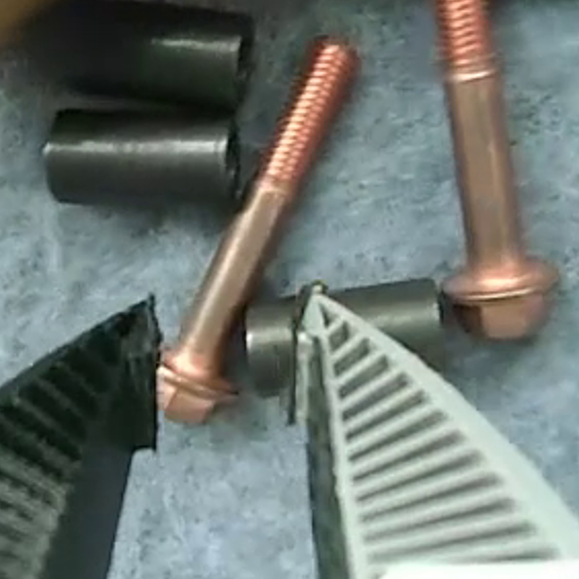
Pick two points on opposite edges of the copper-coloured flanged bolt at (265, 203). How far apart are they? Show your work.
Physical span ≈ 7.5 cm
Edges: (181, 420), (329, 39)
Span in the image = sqrt((329 - 181)^2 + (420 - 39)^2) = 409 px
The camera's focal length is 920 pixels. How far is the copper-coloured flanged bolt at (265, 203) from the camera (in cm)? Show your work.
Depth = focal length * physical span / span in the image = 920 * 7.5 / 409 = 16.9 cm
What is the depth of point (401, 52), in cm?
17.3
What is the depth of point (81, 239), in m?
0.186
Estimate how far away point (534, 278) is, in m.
0.159
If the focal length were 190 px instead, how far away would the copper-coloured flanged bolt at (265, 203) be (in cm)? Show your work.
Depth = focal length * physical span / span in the image = 190 * 7.5 / 409 = 3.5 cm
